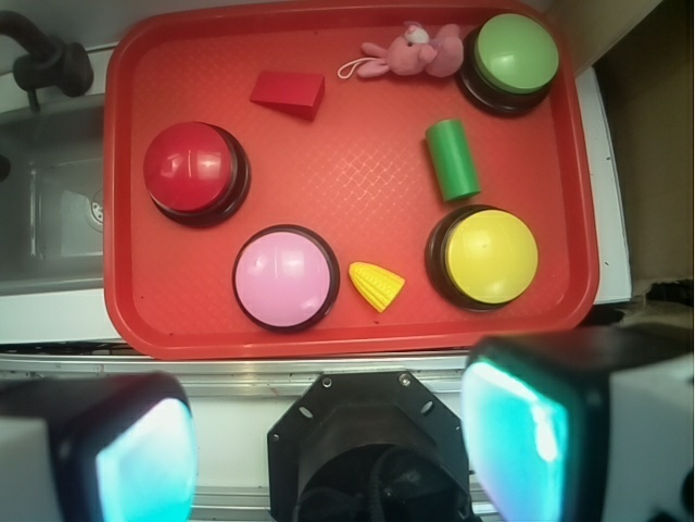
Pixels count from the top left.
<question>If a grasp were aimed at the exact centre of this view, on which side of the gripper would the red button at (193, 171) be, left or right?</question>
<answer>Left.</answer>
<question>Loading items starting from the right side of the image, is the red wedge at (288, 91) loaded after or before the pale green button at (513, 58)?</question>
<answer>After.</answer>
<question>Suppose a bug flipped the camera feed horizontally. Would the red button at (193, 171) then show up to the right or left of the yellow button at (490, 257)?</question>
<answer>Right.</answer>
